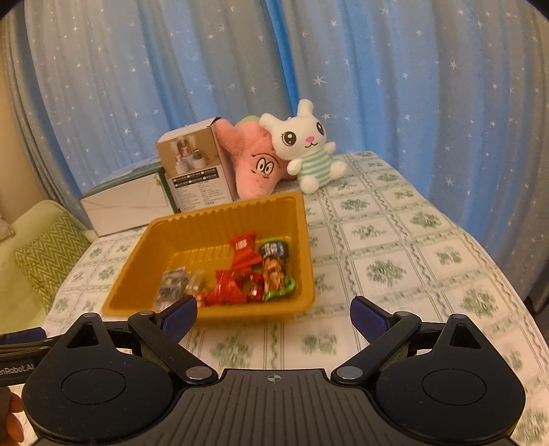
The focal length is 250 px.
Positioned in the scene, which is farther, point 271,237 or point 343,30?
point 343,30

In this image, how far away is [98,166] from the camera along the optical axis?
3.266 ft

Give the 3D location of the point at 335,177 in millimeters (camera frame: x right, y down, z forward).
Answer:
(130, -126, 524)

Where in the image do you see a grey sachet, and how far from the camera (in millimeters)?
(171,286), 350 millimeters

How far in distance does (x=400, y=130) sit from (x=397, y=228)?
1.495 ft

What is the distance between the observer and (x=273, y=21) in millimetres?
495

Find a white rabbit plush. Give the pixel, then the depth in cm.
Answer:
(306,147), 48.3 cm

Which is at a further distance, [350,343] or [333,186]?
[333,186]

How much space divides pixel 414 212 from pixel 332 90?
1.337ft

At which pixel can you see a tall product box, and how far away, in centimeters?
(195, 171), 53.4 centimeters

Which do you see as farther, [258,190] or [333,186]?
[333,186]

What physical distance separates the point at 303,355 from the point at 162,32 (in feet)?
3.180

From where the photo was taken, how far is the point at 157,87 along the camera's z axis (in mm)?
730

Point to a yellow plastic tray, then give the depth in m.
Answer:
(302,240), 0.304 m

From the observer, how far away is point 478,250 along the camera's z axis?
0.293 meters

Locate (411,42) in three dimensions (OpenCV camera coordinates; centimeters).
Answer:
(38.1, -53.9, 48.0)

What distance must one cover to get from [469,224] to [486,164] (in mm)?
238

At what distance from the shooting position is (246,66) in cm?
57.6

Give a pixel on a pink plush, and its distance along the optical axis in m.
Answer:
(256, 160), 0.529 m

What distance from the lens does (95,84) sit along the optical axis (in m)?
0.719

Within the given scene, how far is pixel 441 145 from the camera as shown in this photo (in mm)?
636

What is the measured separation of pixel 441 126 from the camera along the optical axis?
599mm
